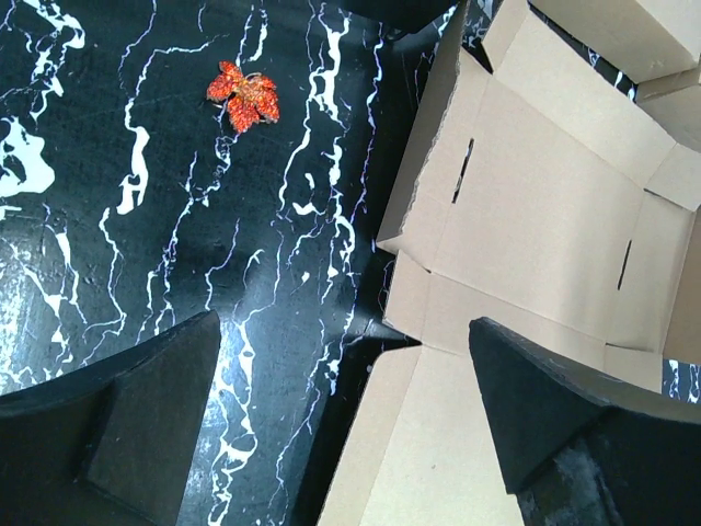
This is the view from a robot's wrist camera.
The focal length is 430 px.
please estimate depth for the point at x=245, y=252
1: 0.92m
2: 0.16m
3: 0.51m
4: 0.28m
4: 0.28m

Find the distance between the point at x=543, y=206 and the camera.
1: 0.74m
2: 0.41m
2: 0.41m

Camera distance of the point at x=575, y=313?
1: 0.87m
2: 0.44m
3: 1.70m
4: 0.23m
2: 0.44m

